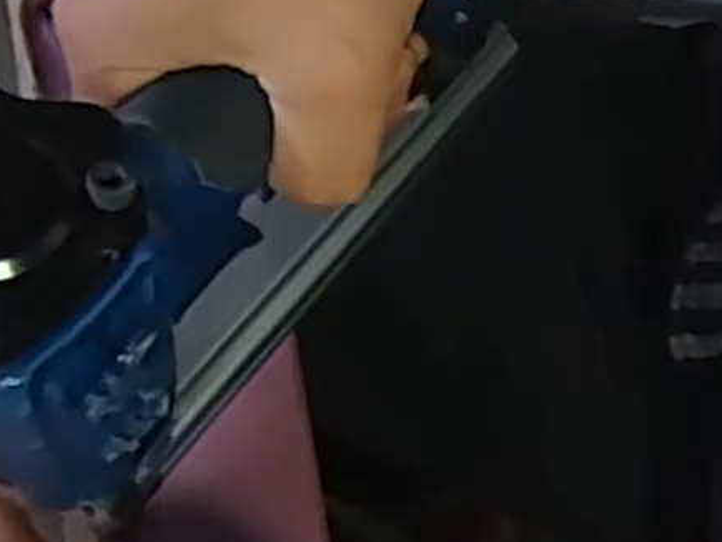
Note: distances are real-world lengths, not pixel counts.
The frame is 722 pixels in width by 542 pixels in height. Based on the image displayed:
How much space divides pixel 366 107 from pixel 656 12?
2.402ft

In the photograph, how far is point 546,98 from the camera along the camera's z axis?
43.3cm

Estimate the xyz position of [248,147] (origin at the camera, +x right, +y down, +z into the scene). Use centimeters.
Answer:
(-2.2, -2.5, 25.1)

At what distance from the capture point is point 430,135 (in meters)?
0.349

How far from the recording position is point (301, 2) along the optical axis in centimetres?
23.3

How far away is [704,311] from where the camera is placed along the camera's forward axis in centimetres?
31.8

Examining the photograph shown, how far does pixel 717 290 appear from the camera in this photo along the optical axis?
318 mm

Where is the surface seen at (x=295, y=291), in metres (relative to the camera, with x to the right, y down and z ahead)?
(-0.017, 0.005, 0.325)

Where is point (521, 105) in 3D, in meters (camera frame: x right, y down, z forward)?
(0.058, -0.059, 0.435)

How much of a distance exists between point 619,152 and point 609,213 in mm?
22

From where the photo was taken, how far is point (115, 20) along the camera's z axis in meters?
0.244

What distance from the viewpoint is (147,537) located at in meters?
0.327

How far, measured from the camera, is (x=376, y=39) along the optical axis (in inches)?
9.37

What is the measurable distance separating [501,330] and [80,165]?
0.246 metres

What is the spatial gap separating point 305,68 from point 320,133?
1.4cm

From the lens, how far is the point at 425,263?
0.442 metres

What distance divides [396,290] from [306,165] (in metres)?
0.196
